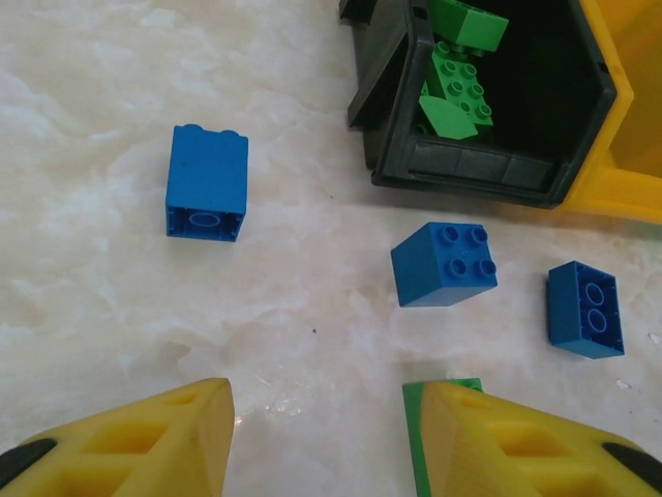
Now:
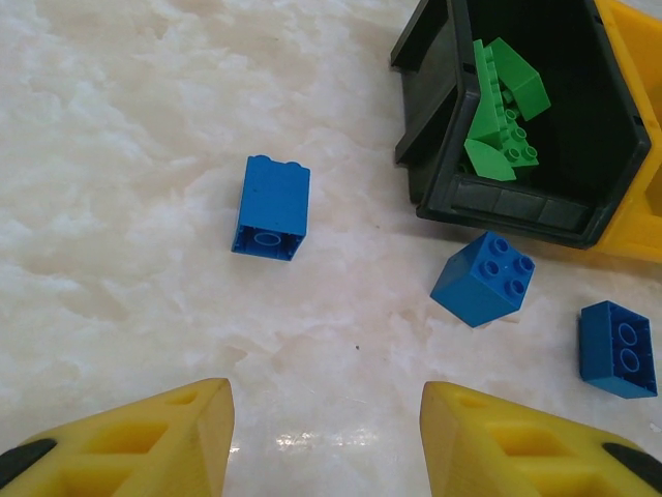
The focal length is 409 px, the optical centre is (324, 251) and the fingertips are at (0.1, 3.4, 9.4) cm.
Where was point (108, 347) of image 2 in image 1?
[24, 356]
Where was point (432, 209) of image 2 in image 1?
[388, 175]
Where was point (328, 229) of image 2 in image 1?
[276, 203]
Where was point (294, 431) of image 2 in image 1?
[248, 425]
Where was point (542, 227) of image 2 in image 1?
[506, 188]
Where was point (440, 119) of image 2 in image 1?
[391, 74]
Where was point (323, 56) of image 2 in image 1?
[263, 9]
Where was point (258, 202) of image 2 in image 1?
[187, 179]
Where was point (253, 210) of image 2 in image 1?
[183, 188]
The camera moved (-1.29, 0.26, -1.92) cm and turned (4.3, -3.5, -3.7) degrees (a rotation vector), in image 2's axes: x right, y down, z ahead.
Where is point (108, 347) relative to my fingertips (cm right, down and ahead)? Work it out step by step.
Match in image 1: (24, 356)
Lens distortion: small
With the camera's turn undone = (24, 356) rotated by (-4.3, 3.5, 3.7) degrees = (48, 366)
Shift in x = 48 - 108 = -60 px
Pixels from centre = 48 - 324 = -276 px
Depth = (focal length * move right - pixels from centre * move ahead) / shift = (409 * (-1.29) - (-276) * (-1.92)) / (-60) = (-527.61 - 529.92) / (-60) = -1057.53 / (-60) = 17.6 cm
Right of the camera: about -9.4 cm
Down from the camera: about 4.2 cm
Offset = (right, down, depth) - fingertips = (-9.4, 4.2, 17.6) - (0.1, 3.4, 9.4) = (-9.5, 0.8, 8.2) cm
Between the fingers? no
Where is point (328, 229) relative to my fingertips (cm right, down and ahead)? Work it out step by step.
Match in image 1: (276, 203)
Lens distortion: small
With the camera's turn undone = (276, 203) rotated by (-4.3, 3.5, 3.7) degrees = (304, 232)
Shift in x = 304 - 328 = -24 px
Pixels from centre = 304 - 324 = -20 px
Depth = (focal length * move right - pixels from centre * move ahead) / shift = (409 * (-1.29) - (-20) * (-1.92)) / (-24) = (-527.61 - 38.4) / (-24) = -566.01 / (-24) = 23.6 cm
Right of the camera = (x - centre x) * depth / focal length = (328 - 324) * 23.6 / 409 = 0.2 cm
Down from the camera = (y - centre y) * depth / focal length = (229 - 251) * 23.6 / 409 = -1.3 cm
Offset = (right, down, depth) - fingertips = (0.2, -1.3, 23.6) - (0.1, 3.4, 9.4) = (0.1, -4.7, 14.2) cm
Between the fingers? no
